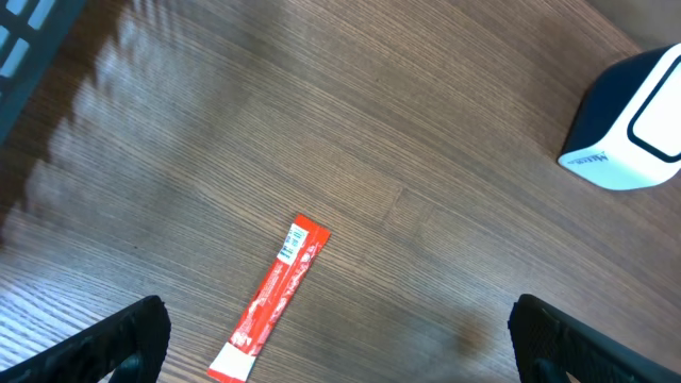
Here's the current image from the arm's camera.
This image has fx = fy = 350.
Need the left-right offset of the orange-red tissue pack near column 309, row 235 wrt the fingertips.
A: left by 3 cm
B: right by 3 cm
A

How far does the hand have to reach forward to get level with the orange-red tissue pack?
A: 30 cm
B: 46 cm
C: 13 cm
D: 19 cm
D

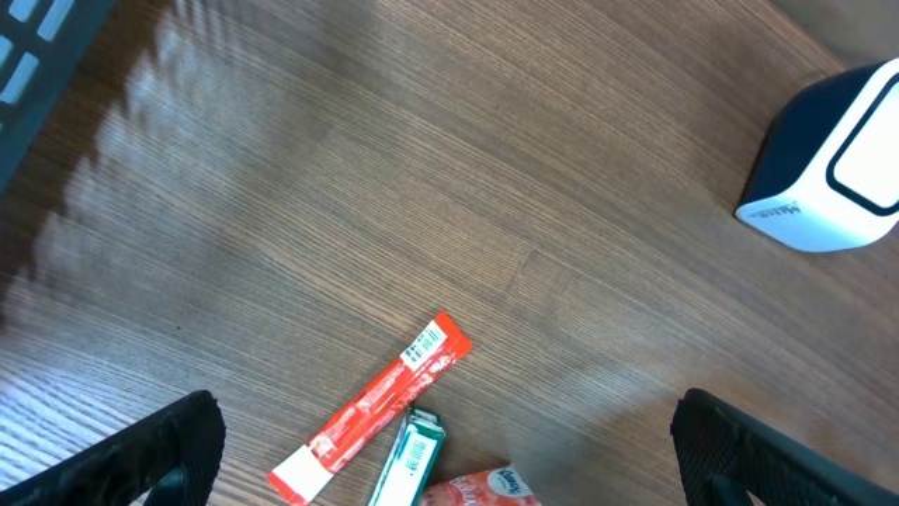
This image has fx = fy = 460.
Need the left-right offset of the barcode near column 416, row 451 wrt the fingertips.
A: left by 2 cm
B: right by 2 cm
A

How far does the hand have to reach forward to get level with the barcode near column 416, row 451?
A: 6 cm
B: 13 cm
B

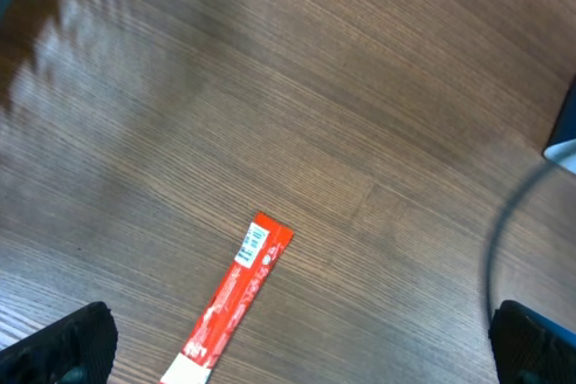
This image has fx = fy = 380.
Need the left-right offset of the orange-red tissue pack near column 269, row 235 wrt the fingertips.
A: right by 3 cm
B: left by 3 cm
B

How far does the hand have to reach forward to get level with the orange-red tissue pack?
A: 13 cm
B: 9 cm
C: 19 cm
C

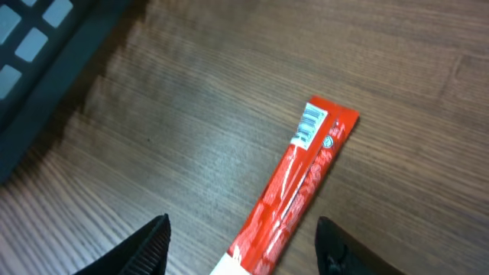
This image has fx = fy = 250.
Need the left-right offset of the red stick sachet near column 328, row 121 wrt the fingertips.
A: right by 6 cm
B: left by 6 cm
A

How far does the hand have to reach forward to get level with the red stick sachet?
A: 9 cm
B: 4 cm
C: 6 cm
A

